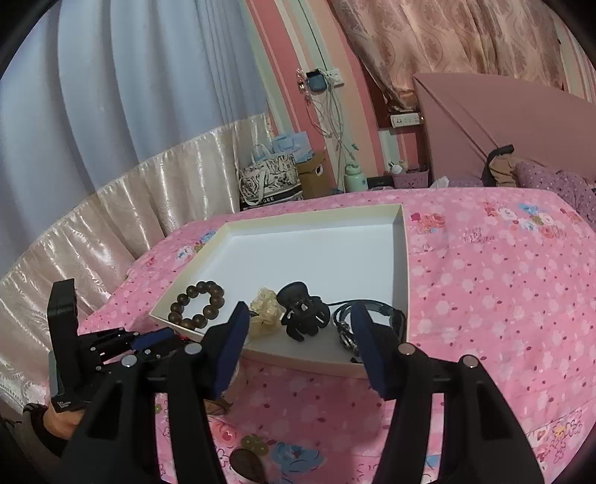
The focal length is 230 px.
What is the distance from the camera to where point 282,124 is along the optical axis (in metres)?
1.14

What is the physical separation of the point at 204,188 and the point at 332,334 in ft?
2.32

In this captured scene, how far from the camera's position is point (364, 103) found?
36.84 inches

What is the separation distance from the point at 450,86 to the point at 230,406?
4.111 feet

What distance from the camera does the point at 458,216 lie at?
274 millimetres

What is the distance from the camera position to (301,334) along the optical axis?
0.727 feet

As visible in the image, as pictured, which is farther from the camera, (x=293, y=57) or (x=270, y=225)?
(x=293, y=57)

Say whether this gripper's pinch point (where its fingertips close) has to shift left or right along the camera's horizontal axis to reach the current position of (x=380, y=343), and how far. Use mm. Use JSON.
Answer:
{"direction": "right", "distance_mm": 31}

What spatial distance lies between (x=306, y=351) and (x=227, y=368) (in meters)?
0.14

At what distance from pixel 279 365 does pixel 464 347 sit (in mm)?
170

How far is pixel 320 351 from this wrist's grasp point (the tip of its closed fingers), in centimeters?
9.7

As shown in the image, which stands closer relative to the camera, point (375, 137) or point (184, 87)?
point (184, 87)

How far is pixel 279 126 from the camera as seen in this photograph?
1.15m

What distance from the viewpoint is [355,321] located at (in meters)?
0.11

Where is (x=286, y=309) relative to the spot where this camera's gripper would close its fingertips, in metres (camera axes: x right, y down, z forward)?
(-0.012, 0.023, 0.075)

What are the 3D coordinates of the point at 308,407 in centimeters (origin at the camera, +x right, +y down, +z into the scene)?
(0.9, 13.5, 15.6)

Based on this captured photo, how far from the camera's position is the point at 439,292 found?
202 mm

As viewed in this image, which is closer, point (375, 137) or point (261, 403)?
point (261, 403)

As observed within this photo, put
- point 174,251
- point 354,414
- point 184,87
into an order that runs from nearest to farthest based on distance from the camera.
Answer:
point 354,414 < point 174,251 < point 184,87

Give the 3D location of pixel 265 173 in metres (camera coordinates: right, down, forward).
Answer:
(-0.127, -0.280, 0.862)

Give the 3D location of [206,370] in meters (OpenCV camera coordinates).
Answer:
(-0.033, 0.045, 0.069)

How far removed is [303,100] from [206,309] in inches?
44.47

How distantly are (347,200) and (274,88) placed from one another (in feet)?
3.23

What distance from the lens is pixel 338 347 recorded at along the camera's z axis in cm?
19.7

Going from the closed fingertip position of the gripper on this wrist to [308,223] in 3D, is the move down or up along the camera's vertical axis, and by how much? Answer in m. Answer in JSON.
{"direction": "up", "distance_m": 0.072}

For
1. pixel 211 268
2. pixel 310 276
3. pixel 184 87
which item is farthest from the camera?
pixel 184 87

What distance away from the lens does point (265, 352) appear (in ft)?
0.59
